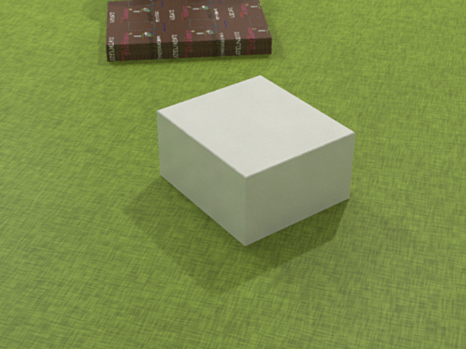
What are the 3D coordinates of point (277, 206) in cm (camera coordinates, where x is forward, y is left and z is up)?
(67.5, -3.6, -2.5)

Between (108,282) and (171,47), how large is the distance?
0.38m

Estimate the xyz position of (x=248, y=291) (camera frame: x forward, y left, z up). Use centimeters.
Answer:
(63.0, -1.2, -8.7)

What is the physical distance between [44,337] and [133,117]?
12.09 inches

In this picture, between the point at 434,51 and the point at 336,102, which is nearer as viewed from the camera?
the point at 336,102

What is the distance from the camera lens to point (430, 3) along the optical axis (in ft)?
3.57

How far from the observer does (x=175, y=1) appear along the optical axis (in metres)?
1.04

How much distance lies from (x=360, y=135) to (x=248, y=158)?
0.634 ft

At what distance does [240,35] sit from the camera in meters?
0.96

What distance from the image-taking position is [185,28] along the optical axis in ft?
3.20

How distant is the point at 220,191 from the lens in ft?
2.22

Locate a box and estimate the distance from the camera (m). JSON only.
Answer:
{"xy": [255, 157], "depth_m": 0.660}

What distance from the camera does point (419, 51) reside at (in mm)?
969

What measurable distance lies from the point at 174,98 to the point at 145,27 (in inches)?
5.49

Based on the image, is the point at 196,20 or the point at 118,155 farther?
the point at 196,20

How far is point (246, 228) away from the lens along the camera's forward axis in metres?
0.66

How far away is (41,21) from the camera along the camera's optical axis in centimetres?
103.9

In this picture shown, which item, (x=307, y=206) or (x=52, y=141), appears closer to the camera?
(x=307, y=206)
